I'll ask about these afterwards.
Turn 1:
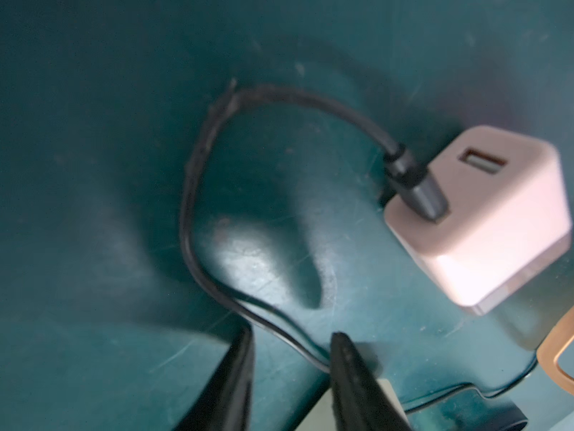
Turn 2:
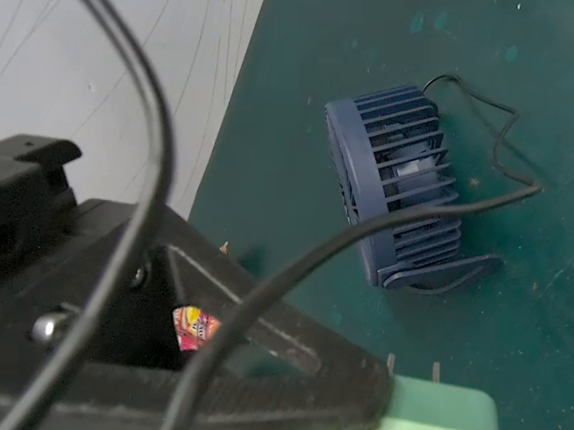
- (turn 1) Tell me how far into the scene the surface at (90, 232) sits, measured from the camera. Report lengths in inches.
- 2.5 inches
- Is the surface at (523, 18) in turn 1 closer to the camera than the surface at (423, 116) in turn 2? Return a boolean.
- true
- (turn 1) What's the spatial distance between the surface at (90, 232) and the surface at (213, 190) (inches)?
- 1.3 inches
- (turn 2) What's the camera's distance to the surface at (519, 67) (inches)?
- 12.6 inches
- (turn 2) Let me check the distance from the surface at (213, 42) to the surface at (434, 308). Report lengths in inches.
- 20.9 inches
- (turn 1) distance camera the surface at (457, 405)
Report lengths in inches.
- 9.3 inches
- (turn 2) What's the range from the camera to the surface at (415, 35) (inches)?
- 16.4 inches
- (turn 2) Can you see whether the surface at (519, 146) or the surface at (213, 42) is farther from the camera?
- the surface at (213, 42)
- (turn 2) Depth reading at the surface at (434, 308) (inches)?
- 14.0 inches
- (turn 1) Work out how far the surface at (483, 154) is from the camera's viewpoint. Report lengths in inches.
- 2.6 inches
